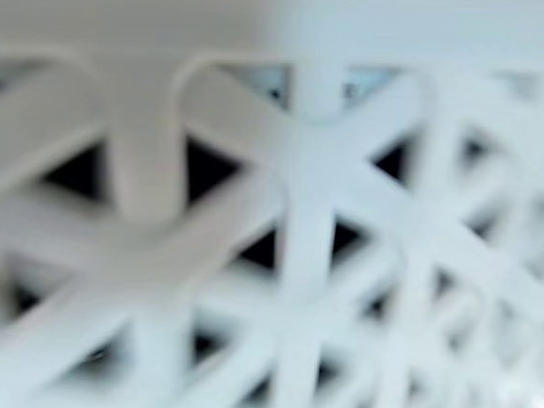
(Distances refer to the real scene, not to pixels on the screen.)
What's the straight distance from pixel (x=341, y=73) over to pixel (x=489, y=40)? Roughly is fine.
3 cm
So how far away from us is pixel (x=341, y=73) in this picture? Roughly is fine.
5 cm
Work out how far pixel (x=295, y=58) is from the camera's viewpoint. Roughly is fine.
5 cm
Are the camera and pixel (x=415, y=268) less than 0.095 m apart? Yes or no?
Yes
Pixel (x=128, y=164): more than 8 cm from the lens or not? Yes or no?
No
